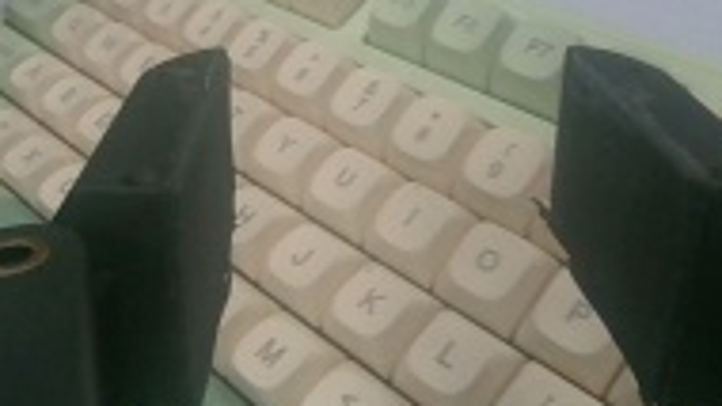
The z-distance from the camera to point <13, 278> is 7 cm.
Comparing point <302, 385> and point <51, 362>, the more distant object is point <302, 385>.
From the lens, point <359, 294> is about 16 cm away.
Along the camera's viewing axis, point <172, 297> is 8 cm out.
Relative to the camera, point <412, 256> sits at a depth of 16 cm.
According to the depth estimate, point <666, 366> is 8 cm from the camera.
